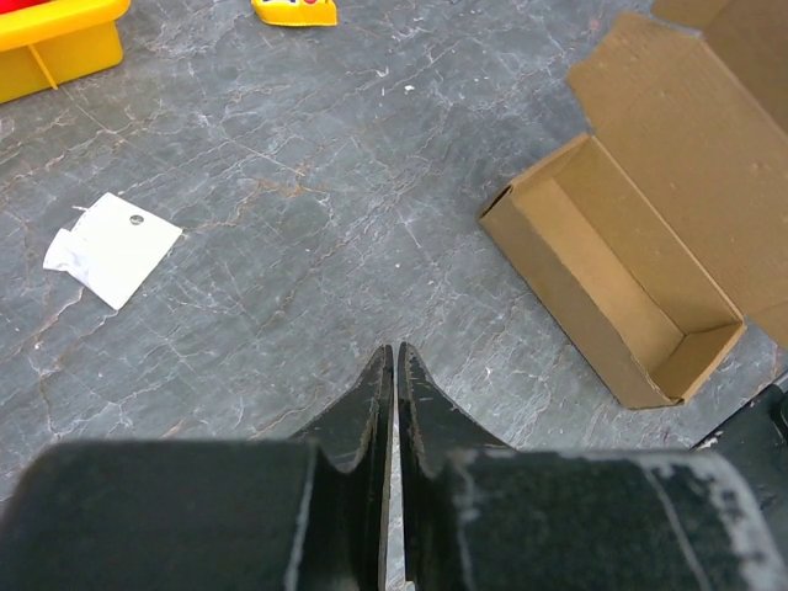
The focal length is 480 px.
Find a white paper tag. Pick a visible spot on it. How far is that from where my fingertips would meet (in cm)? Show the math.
Where the fingertips would meet: at (393, 359), depth ≈ 14.9 cm
White paper tag: at (116, 243), depth ≈ 28.9 cm
Forward = object depth − fingertip depth = 28.9 − 14.9 = 14.0 cm
Right of the fingertips ≈ -17.0 cm
Down from the fingertips ≈ -5.2 cm
Total distance = √(forward² + right² + down²) = √(14.0² + (-17.0)² + (-5.2)²) = 22.6 cm
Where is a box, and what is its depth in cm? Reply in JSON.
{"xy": [644, 230], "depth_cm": 36.9}
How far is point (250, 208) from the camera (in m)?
0.324
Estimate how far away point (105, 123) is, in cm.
31.4
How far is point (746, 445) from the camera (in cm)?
37.3
